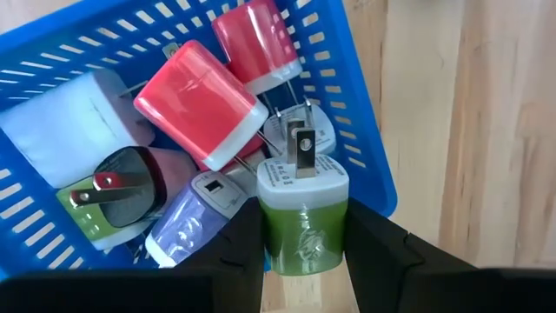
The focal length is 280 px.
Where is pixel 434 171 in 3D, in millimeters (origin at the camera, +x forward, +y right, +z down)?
(179, 99, 8)

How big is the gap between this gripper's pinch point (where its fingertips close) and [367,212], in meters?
0.03

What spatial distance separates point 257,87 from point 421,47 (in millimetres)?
100

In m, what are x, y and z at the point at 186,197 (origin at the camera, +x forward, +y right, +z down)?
(0.096, -0.032, 0.013)

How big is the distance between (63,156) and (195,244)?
6.8 cm

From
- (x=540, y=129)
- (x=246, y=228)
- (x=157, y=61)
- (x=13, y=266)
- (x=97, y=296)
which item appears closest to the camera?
(x=97, y=296)

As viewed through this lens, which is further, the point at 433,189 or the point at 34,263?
the point at 433,189

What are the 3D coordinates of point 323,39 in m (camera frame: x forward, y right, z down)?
(0.100, 0.015, -0.043)

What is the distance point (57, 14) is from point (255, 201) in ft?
0.27

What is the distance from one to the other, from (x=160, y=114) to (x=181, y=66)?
15 mm

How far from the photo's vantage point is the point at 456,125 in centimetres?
17.1

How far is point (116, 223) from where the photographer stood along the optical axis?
0.11 metres

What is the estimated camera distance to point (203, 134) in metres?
0.09

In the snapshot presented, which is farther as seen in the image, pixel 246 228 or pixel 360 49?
pixel 360 49

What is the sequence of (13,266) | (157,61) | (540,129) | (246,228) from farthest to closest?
(540,129) > (157,61) > (13,266) > (246,228)

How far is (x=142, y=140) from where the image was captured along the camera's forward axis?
12.0 centimetres

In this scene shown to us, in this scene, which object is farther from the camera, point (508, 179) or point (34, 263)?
point (508, 179)

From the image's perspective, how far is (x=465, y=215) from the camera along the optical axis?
0.20 metres

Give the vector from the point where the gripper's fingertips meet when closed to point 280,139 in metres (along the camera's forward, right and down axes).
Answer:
(0.004, -0.010, -0.027)

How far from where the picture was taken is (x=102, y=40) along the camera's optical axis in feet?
0.32

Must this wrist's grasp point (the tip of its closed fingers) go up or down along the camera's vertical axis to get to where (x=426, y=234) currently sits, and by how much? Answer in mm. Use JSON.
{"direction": "down", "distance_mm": 34}

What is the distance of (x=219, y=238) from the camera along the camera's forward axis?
71 millimetres

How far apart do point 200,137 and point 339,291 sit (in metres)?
0.17

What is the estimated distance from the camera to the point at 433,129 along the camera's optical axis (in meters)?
0.17

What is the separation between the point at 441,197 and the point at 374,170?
10.7 cm

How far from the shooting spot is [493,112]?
6.73 inches

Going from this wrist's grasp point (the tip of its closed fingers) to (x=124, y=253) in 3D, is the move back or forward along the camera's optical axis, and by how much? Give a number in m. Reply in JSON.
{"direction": "forward", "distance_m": 0.027}
